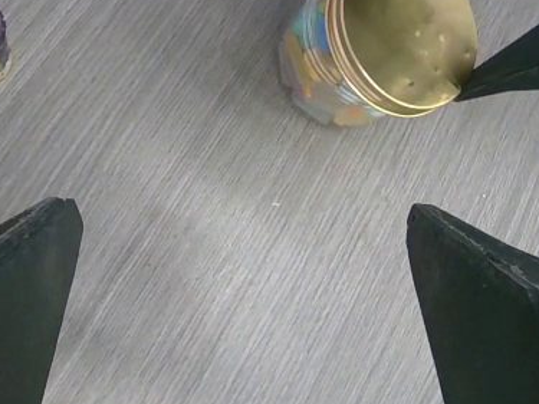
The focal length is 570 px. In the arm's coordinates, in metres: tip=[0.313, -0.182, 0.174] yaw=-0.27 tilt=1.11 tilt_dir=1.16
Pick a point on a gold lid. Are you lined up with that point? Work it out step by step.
Gold lid: at (401, 25)
Where the gripper would land if lowered straight down: (163, 239)
Gap right in the picture ≈ 0.101 m
Gap up in the picture ≈ 0.100 m
Picture right, in the arm's axes = (cos(yaw), sin(yaw)) = (cos(-0.27), sin(-0.27)) = (0.964, -0.267)
Picture up, in the arm's axes = (-sin(yaw), cos(yaw)) = (0.267, 0.964)
Move = gap right × picture right + gap up × picture up = 0.101 × (0.964, -0.267) + 0.100 × (0.267, 0.964) = (0.124, 0.069) m
Target = tip + move = (0.313, -0.182) + (0.124, 0.069) = (0.437, -0.113) m
Distance to move = √(0.124² + 0.069²) = 0.142 m
Lined up (within 0.02 m)? 0.142 ≥ 0.02, so no
